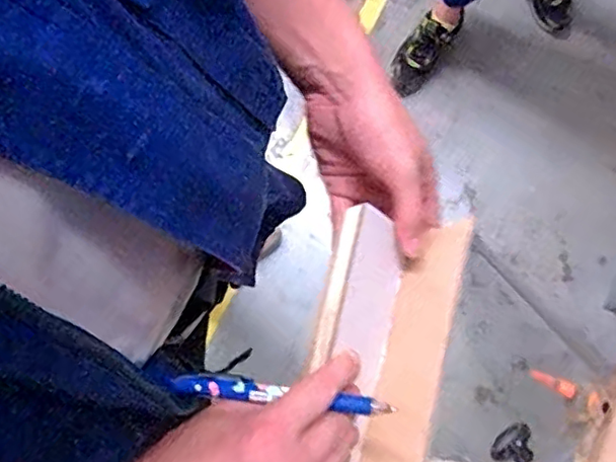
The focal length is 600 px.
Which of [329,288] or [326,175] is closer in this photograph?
[329,288]

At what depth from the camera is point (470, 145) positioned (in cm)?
148.0

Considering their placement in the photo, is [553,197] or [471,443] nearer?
[471,443]

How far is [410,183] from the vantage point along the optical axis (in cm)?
41.1

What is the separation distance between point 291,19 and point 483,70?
131.7 cm

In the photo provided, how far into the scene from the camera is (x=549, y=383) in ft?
2.477

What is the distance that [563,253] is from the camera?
1.460m

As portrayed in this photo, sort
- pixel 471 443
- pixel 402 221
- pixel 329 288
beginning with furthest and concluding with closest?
pixel 471 443
pixel 402 221
pixel 329 288

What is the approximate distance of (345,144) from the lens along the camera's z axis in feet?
1.377

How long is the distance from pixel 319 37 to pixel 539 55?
1344mm

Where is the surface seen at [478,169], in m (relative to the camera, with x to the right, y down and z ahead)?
(0.423, -0.152, 1.479)

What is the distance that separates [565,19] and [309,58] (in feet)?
4.479

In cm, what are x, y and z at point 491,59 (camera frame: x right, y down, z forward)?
(49.2, -46.0, 159.7)

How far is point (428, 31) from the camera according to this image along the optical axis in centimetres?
143.8

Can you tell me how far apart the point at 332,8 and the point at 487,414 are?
46.22 inches

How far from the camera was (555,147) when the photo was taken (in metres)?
1.545

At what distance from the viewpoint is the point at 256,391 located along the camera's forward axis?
0.358 m

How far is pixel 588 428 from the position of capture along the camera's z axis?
0.705m

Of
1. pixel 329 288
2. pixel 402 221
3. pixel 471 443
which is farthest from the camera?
pixel 471 443

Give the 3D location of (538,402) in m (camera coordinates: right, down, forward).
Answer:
(0.510, 0.380, 1.320)

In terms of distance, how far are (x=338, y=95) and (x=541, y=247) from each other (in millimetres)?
1209

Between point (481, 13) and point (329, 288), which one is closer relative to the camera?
point (329, 288)

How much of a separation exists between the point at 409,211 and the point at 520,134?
3.876 feet
